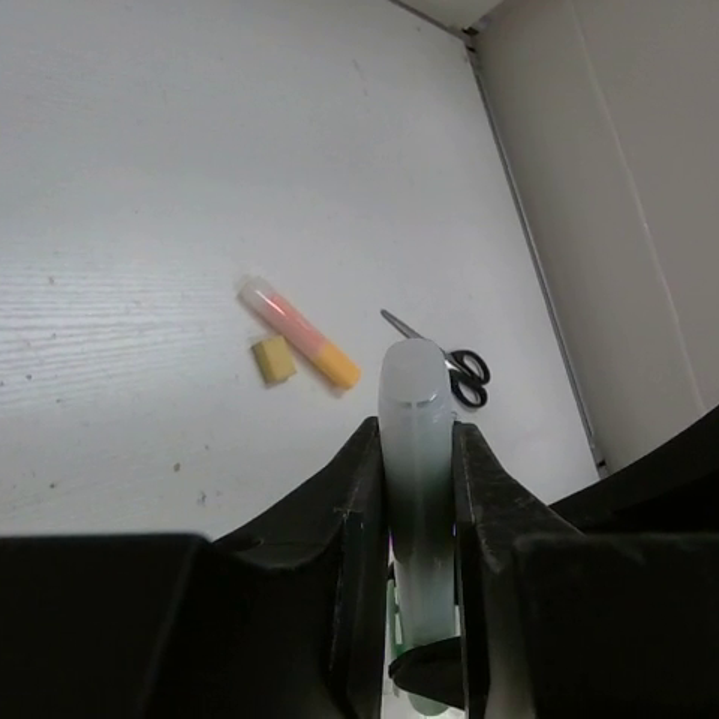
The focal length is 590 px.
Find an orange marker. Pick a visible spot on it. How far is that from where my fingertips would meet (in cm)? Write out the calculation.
Where the fingertips would meet: pixel (426, 432), depth ≈ 14.9 cm
Orange marker: pixel (273, 307), depth ≈ 45.5 cm
Ahead = object depth - fingertip depth = 45.5 - 14.9 = 30.6 cm
Right of the fingertips ≈ -13.1 cm
Down from the fingertips ≈ -6.3 cm
Straight-line distance = sqrt(ahead^2 + right^2 + down^2) = sqrt(30.6^2 + (-13.1)^2 + (-6.3)^2) = 33.9 cm
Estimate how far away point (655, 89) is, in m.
0.764
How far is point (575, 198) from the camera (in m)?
0.851
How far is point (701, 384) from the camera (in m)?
0.784
